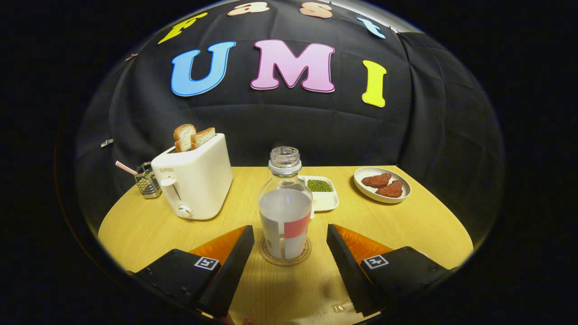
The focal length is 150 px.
How far is the round coaster at (286,262) from where the picture was taken? No need to be exact. Answer: 195 mm.
From the camera's viewpoint, is pixel (215,113) closer in than pixel (319,233)? Answer: No.
Work out how far pixel (277,157) is from the camera's viewpoint. No need to be exact. Answer: 130 mm.
For this image, determine the depth of pixel (234,107). No need to be exact. Answer: 502 mm.
Which of pixel (281,215) and pixel (342,109) is at the greater distance from the camera? Answer: Pixel (342,109).
How far away from the viewer does pixel (307,128) sit? No need to be exact. Answer: 601 mm.
